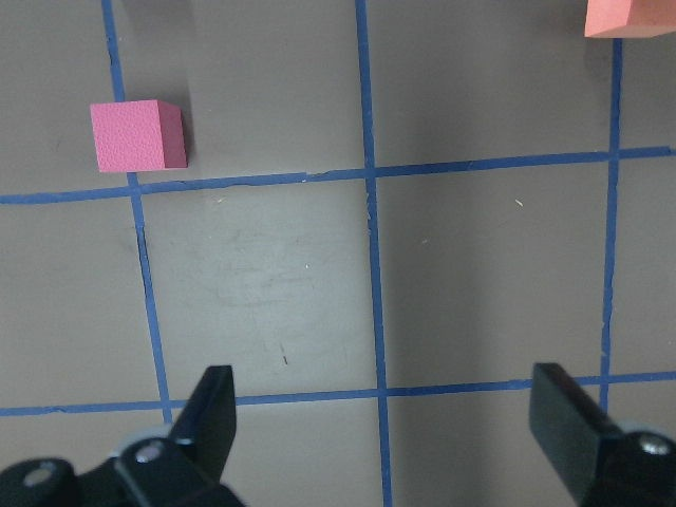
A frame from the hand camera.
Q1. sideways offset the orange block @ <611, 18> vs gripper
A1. With respect to the gripper tips, the lateral displacement of the orange block @ <611, 18> is 19.8 cm to the right.

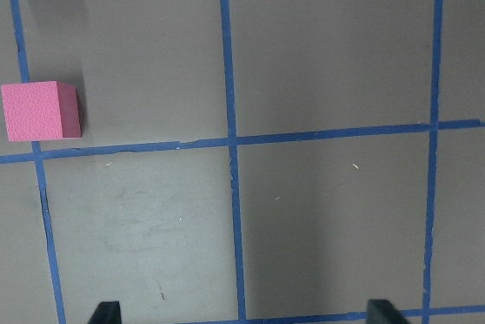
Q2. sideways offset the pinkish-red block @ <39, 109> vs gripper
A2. With respect to the gripper tips, the lateral displacement of the pinkish-red block @ <39, 109> is 20.3 cm to the left.

